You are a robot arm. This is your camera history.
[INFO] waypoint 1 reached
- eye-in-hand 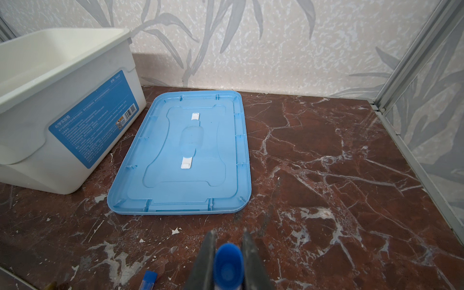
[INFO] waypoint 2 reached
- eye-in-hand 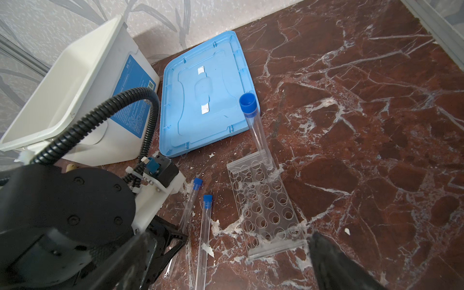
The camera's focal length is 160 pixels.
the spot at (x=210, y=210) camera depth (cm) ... 29.1
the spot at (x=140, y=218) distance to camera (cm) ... 20.1
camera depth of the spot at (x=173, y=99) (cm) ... 45.8
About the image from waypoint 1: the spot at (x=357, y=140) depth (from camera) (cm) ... 36.0
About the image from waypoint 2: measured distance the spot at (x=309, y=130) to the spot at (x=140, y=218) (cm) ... 28.7
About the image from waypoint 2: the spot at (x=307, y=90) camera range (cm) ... 32.2
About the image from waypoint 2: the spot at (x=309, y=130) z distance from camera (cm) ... 28.6
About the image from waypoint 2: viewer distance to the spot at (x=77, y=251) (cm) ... 10.2
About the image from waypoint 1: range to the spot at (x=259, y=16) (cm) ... 40.9
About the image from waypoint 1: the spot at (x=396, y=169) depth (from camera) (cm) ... 30.9
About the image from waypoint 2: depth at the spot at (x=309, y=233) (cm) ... 22.6
